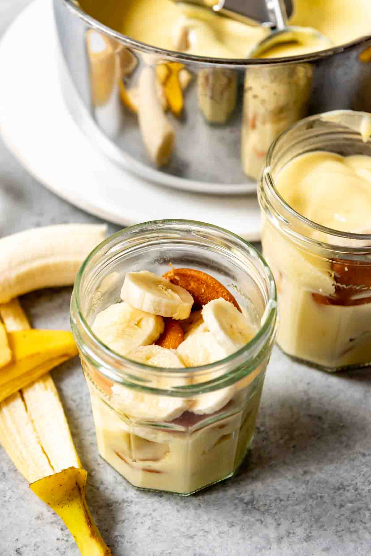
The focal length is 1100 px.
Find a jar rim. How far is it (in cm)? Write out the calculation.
Location: (173, 372)
Opposite edges: (74, 321), (276, 297)
Apparent span = sqrt((276 - 74)^2 + (321 - 297)^2) = 203 px
Physical span: about 8.0 cm
Depth = focal length * physical span / apparent span = 1100 * 8.0 / 203 = 43.3 cm
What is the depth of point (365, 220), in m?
0.496
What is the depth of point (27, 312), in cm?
55.1
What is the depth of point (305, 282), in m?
0.498
